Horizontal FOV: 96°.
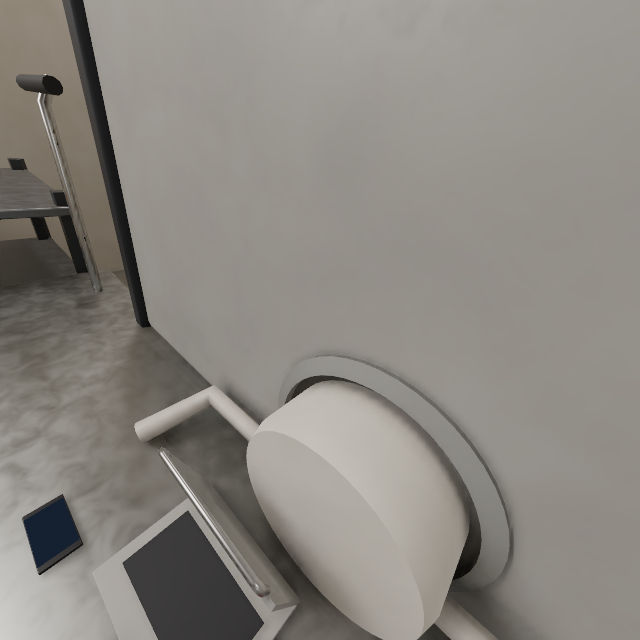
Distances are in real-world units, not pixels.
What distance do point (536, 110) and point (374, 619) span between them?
24.79 inches

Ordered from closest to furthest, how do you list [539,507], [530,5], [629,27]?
[629,27]
[530,5]
[539,507]

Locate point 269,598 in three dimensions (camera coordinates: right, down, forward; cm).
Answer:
(-6.4, 35.2, 36.3)

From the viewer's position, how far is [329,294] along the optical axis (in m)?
0.453

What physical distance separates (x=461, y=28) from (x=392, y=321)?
29.5 cm

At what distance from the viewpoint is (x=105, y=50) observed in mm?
662

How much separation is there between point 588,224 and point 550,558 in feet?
1.300

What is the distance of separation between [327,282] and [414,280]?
0.141 meters

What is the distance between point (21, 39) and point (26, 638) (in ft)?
11.647

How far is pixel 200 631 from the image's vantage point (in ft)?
1.537

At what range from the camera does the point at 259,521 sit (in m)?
0.631

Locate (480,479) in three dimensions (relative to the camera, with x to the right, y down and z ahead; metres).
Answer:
(0.206, 0.205, 0.369)

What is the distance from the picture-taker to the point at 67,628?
46.5cm

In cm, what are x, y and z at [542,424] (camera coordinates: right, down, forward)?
(24.1, 11.3, 31.1)

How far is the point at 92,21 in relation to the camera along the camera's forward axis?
2.160 ft

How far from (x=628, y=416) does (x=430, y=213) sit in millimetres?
266

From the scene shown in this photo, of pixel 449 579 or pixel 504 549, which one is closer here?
pixel 449 579

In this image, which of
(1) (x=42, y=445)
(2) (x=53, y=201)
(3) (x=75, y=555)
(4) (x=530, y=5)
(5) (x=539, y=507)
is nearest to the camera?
(4) (x=530, y=5)

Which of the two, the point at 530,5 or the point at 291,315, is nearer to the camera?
the point at 530,5

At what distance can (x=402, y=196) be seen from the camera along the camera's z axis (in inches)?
13.01

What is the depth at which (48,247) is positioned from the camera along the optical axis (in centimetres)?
192.6

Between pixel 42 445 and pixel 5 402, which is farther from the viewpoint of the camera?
pixel 5 402

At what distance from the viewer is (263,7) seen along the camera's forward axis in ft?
1.207
